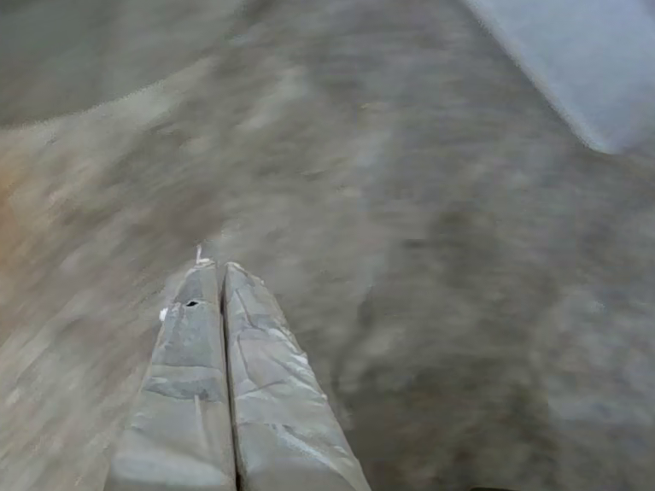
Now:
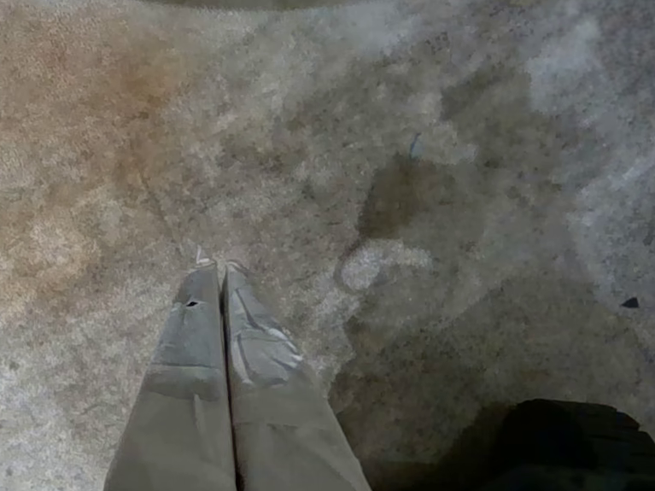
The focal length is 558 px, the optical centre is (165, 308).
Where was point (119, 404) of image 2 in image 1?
[25, 450]
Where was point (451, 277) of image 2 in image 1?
[266, 263]
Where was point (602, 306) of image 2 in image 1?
[394, 253]
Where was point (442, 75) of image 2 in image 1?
[203, 125]
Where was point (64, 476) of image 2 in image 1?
out of view
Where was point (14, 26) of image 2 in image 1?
out of view
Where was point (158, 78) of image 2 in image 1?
out of view
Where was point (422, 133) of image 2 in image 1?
[203, 166]
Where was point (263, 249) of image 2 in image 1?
[111, 283]
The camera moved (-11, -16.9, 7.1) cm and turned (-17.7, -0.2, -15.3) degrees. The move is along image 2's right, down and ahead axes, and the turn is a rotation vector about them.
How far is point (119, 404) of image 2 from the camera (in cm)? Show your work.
Same point in image 1: (25, 450)
Lens distortion: small
Corrected for the turn = (25, 450) rotated by (17.7, 0.2, 15.3) degrees = (21, 236)
Disparity in y = 236 − 404 = -168 px
Pixels from centre = 236 − 308 = -72 px
Depth = (focal length × move down − pixels from centre × move ahead) / disparity = (558 × (-16.9) − (-72) × 7.1) / (-168) = (-9430.2 − (-511.2)) / (-168) = -8919 / (-168) = 53.1 cm
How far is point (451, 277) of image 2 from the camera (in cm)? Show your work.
Same point in image 1: (266, 263)
Lens distortion: small
Corrected for the turn = (266, 263) rotated by (17.7, 0.2, 15.3) degrees = (308, 113)
Disparity in y = 113 − 277 = -164 px
Pixels from centre = 113 − 308 = -195 px
Depth = (focal length × move down − pixels from centre × move ahead) / disparity = (558 × (-16.9) − (-195) × 7.1) / (-164) = (-9430.2 − (-1384.5)) / (-164) = -8045.7 / (-164) = 49.1 cm
